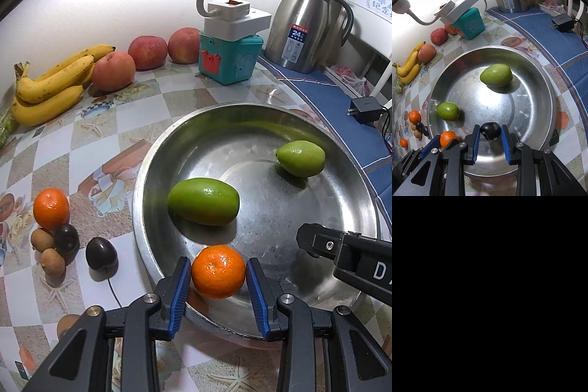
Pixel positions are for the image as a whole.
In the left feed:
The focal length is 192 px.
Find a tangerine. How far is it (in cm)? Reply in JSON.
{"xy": [218, 271], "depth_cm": 11.2}
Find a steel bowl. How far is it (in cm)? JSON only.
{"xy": [366, 191], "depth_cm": 16.4}
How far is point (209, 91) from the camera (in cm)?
24.1
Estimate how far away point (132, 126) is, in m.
0.198
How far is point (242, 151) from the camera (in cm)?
19.9
